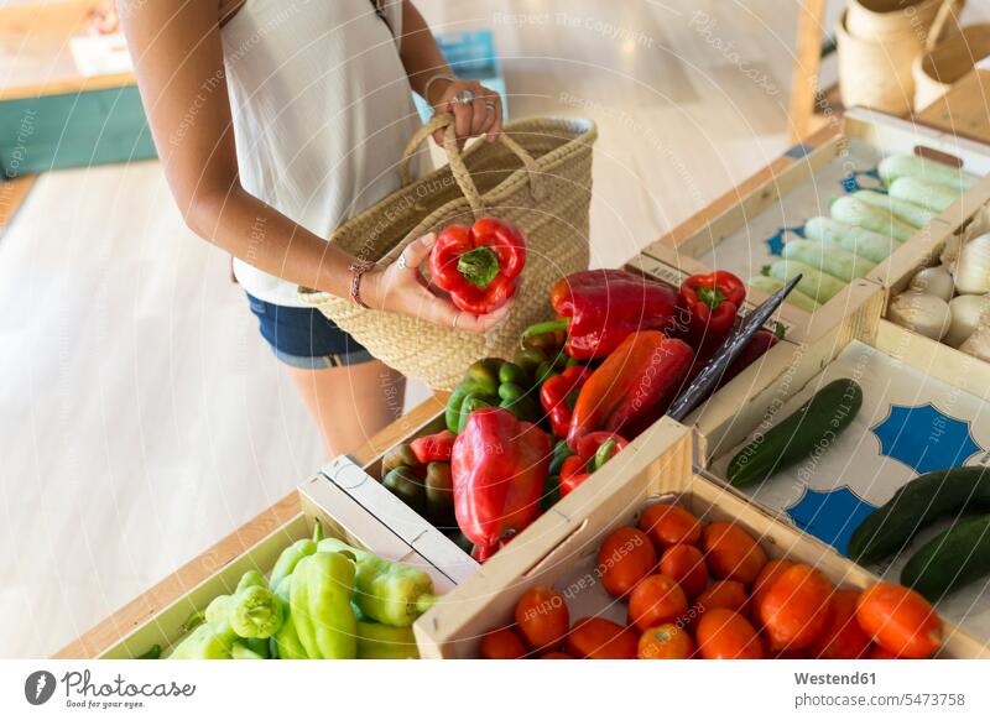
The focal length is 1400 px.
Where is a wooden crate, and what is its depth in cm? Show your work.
Location: (264, 559)
Opposite edges: (60, 656), (375, 518)
Apparent span = √((375 − 60)² + (656 − 518)²) = 344 px
Actual span ≈ 38.1 cm
Depth = focal length × actual span ÷ apparent span = 1400 × 38.1 ÷ 344 = 155.1 cm
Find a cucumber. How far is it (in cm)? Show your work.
Location: (798, 433)
Opposite edges: (730, 483), (861, 389)
Apparent span = √((861 − 730)² + (483 − 389)²) = 161 px
Actual span ≈ 18.1 cm
Depth = focal length × actual span ÷ apparent span = 1400 × 18.1 ÷ 161 = 157.4 cm
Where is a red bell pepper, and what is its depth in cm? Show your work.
Location: (606, 311)
Opposite edges: (526, 330), (676, 298)
Apparent span = √((676 − 526)² + (330 − 298)²) = 153 px
Actual span ≈ 18.3 cm
Depth = focal length × actual span ÷ apparent span = 1400 × 18.3 ÷ 153 = 167.5 cm
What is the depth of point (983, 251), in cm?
173.8
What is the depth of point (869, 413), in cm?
163.1
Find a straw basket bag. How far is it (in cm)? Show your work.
Location: (465, 196)
Opposite edges: (366, 347), (589, 121)
Apparent span = √((589 − 366)² + (347 − 121)²) = 317 px
Actual span ≈ 39.4 cm
Depth = focal length × actual span ÷ apparent span = 1400 × 39.4 ÷ 317 = 174.0 cm
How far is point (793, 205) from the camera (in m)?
2.11
